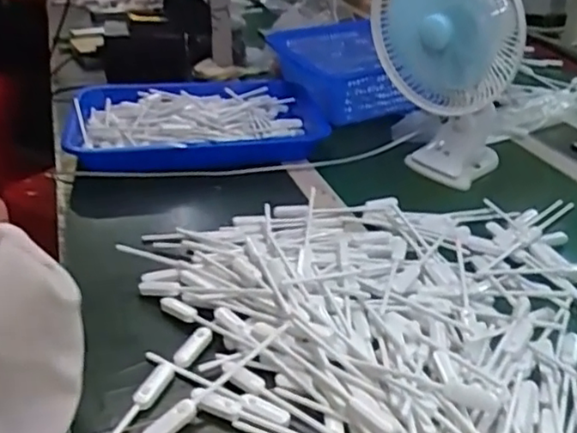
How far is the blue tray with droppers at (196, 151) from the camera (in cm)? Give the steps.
Endpoints: (61, 135), (331, 126)
Actual size: about 43.0 cm
Size in pixels = sqrt((331 - 61)^2 + (135 - 126)^2) = 270 px
Focal length: about 620 px
Distance from the camera = focal length * actual size / size in pixels = 620 * 43.0 / 270 = 98.7 cm
